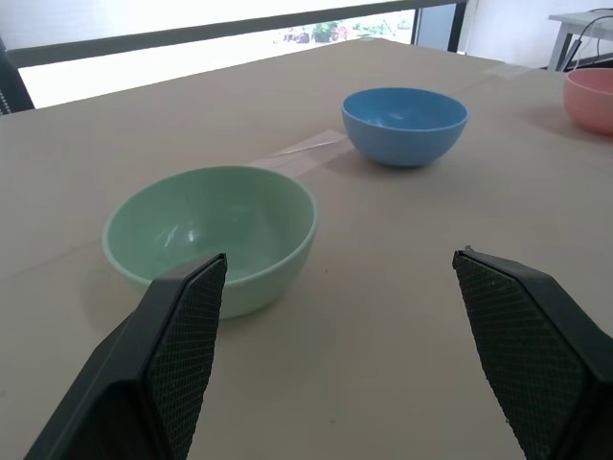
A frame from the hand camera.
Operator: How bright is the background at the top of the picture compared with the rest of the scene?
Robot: The background at the top is much brighter, with some of it washed out to white.
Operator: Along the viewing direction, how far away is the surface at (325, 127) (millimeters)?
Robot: 497 millimetres
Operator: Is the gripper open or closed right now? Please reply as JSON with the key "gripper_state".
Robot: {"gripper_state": "open"}
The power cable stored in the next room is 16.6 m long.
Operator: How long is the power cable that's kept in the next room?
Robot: The power cable in the next room is 16.6 m long.
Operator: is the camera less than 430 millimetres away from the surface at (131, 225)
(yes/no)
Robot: yes
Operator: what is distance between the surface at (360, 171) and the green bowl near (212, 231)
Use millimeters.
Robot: 180 millimetres
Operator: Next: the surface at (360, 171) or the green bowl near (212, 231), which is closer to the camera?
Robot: the green bowl near (212, 231)
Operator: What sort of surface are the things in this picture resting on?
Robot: They are resting on a plain, beige-brown tabletop.
